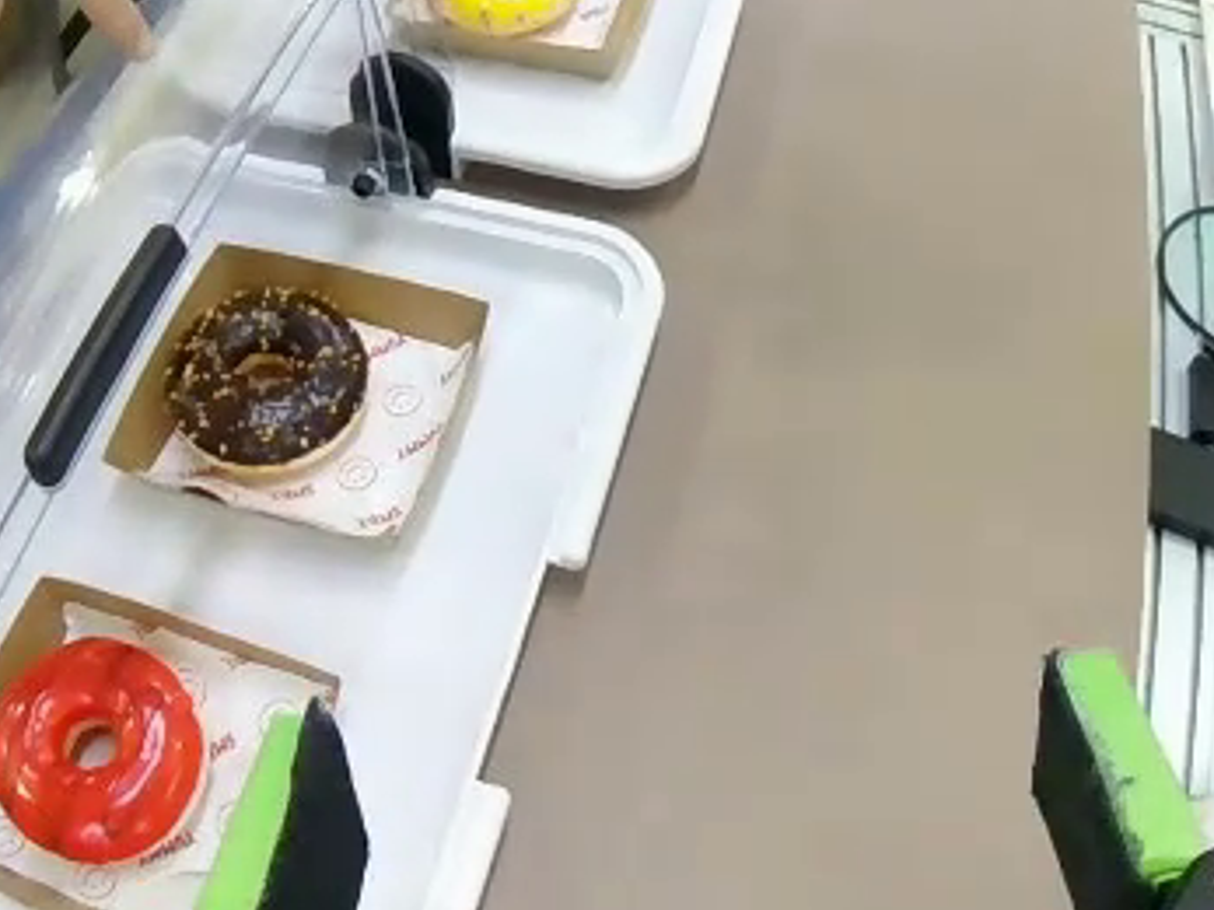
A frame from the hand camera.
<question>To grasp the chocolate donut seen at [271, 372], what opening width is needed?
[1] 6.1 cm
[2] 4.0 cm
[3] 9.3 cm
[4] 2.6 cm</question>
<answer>3</answer>
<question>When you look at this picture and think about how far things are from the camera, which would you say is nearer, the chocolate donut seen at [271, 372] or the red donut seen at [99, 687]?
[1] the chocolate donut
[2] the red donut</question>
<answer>2</answer>
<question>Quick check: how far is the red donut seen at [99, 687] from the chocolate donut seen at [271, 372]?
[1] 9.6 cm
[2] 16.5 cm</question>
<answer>2</answer>
